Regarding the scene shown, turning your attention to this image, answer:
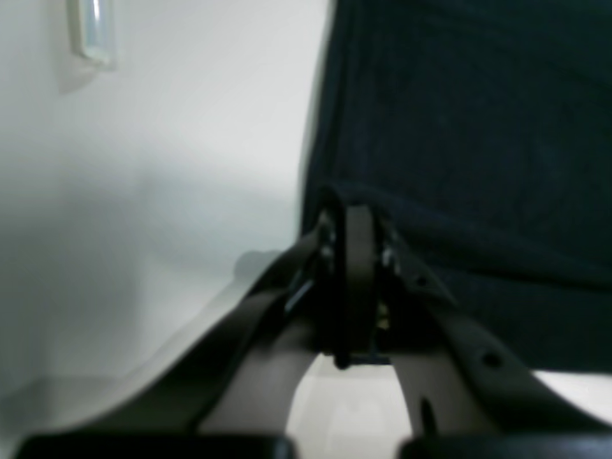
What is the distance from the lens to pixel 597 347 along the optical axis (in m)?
0.18

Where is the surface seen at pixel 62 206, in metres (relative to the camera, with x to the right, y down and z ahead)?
(-0.122, -0.011, 0.192)

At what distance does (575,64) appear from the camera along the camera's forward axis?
22.6 cm

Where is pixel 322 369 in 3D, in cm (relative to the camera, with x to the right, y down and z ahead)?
(0.9, 7.0, 17.3)

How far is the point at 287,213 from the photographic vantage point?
0.19 m

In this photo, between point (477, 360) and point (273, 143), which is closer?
point (477, 360)

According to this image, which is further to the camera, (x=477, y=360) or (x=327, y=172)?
(x=327, y=172)

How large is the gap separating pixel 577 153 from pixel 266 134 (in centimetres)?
20.3

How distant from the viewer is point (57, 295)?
18.4 centimetres

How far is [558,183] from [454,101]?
3.35 inches

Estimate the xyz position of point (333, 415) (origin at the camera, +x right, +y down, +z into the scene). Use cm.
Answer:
(1.4, 9.2, 17.0)

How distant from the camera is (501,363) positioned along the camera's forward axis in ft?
0.19

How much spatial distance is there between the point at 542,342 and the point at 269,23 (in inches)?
9.62

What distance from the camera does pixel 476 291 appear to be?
17.5cm

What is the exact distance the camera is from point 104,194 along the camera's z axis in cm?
19.4

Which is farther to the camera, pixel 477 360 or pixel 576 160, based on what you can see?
pixel 576 160

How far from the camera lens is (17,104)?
0.20 metres

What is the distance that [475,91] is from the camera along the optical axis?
0.716ft

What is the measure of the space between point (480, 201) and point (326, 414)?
0.484 ft

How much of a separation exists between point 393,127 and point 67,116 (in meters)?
0.18

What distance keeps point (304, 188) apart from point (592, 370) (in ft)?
0.63
